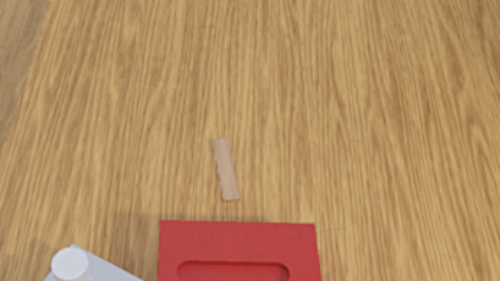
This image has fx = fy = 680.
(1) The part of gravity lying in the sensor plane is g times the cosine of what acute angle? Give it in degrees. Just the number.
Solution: 50
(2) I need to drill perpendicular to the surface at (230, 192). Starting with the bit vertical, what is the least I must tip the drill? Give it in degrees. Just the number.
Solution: 1
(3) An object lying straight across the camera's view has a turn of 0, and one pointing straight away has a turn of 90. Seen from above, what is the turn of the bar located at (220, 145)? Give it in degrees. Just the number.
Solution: 80
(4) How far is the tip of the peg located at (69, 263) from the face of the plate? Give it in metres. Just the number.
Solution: 0.044
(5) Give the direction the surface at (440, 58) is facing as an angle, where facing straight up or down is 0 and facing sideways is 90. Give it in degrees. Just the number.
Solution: 0
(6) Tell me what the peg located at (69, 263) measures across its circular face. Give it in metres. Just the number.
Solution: 0.022
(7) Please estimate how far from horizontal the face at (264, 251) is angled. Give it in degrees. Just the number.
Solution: 0
